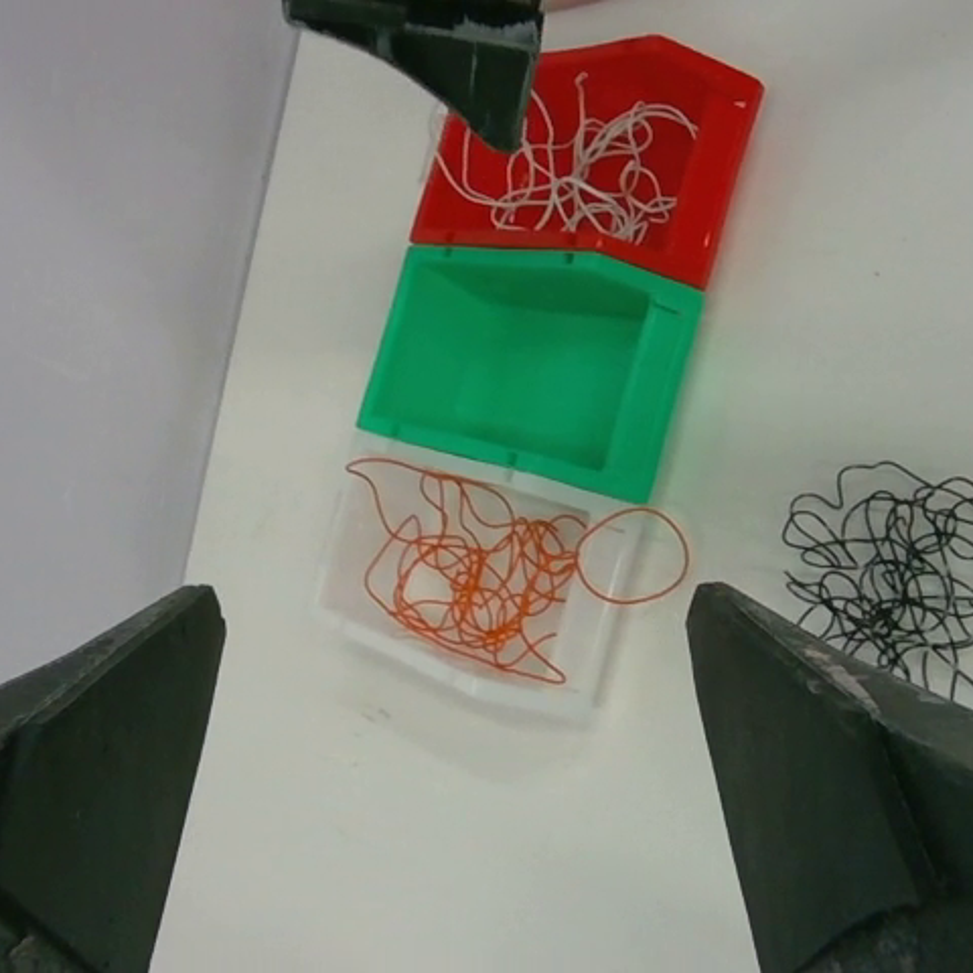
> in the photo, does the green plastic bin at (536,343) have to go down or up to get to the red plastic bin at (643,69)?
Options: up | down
up
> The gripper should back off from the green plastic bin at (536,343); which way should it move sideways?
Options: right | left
left
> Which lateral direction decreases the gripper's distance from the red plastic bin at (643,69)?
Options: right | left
right
